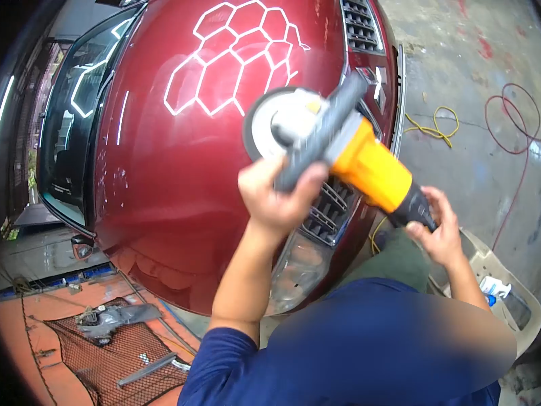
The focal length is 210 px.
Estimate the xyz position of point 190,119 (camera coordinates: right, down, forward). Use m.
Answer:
(-0.185, -0.187, 0.422)

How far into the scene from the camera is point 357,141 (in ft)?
0.802

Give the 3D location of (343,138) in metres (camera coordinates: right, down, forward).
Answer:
(0.090, -0.082, 0.242)

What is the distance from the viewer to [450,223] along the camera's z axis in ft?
0.819

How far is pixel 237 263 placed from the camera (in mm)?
315

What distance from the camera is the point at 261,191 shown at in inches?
8.85

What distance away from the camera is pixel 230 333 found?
299 mm

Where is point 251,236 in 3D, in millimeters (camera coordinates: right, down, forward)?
(-27, 47, 291)

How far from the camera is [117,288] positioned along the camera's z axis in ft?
5.368

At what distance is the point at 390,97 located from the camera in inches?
18.13

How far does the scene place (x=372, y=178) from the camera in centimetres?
25.8

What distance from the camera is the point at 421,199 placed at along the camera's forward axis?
0.878 feet
